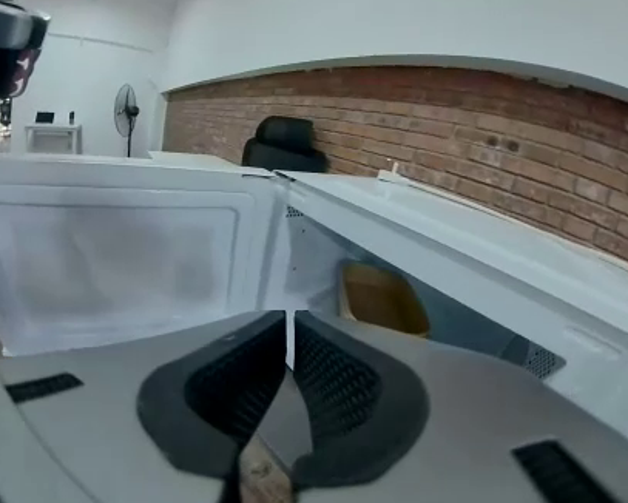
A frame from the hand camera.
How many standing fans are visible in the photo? There is one standing fan visible.
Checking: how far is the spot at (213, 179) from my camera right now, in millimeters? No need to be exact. The spot at (213, 179) sits about 212 mm away.
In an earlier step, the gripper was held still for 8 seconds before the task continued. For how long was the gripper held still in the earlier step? 8 seconds.
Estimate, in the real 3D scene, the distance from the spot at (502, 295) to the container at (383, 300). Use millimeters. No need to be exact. That's roughly 277 mm.
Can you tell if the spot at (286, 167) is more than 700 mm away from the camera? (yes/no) Yes
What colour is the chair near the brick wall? The chair is black.
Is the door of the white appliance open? Yes, the door of the white appliance is open.
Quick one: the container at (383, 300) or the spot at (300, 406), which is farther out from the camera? I'd go with the container at (383, 300).
